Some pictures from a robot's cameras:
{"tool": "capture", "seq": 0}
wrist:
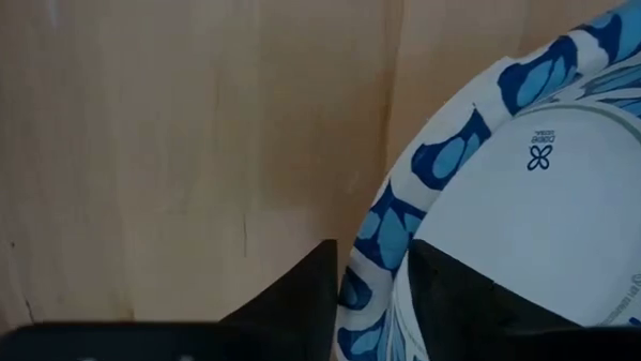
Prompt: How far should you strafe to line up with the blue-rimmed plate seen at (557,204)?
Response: Right: 85 millimetres.

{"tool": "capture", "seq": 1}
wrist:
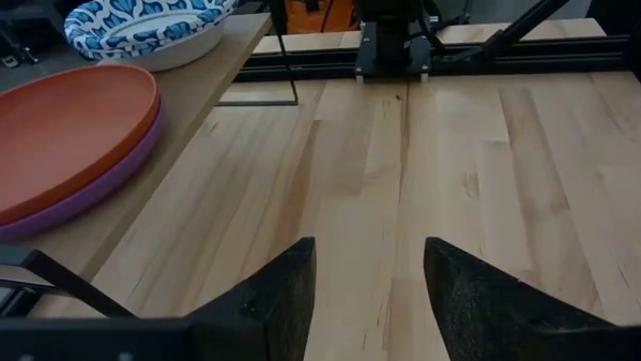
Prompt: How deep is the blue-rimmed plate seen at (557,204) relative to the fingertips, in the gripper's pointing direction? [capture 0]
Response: Around 47 millimetres.

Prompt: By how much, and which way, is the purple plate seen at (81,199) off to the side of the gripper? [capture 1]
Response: Left: 189 millimetres.

